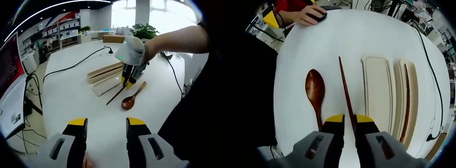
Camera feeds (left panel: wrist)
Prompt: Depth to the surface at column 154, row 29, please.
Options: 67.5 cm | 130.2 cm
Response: 67.5 cm

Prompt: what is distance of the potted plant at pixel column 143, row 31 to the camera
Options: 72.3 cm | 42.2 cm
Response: 72.3 cm

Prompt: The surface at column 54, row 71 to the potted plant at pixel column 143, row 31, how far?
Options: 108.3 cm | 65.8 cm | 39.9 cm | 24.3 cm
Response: 108.3 cm

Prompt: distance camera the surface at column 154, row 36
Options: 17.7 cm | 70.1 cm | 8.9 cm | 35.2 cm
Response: 70.1 cm

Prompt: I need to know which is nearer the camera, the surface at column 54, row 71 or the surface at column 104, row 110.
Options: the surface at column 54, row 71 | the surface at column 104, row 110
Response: the surface at column 104, row 110

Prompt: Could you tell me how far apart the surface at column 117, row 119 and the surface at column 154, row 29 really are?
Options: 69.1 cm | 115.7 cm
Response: 115.7 cm

